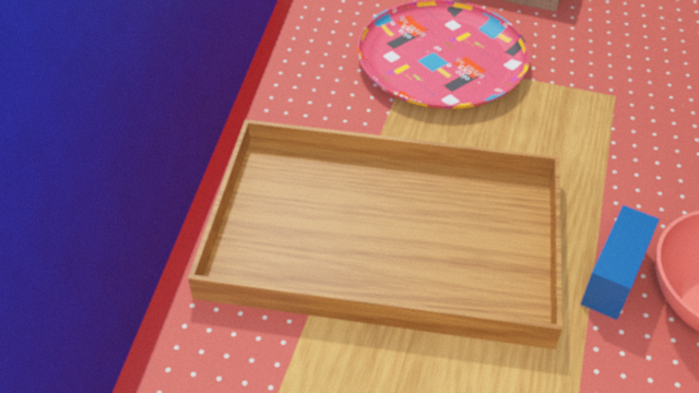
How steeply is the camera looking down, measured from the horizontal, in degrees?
48
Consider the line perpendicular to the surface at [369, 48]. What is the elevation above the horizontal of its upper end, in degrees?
68
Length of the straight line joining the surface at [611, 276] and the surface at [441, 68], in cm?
34
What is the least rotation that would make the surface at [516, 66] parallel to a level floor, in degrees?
22
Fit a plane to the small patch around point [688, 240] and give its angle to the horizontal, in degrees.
55
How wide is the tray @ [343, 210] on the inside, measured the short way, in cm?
19
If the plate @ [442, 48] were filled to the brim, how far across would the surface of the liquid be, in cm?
19
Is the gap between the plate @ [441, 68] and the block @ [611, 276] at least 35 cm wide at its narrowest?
No
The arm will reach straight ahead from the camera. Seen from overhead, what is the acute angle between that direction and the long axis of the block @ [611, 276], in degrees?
29
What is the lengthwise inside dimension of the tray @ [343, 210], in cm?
30
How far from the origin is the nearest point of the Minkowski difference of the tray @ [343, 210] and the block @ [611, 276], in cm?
2
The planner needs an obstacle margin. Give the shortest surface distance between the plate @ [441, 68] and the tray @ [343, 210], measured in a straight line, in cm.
7
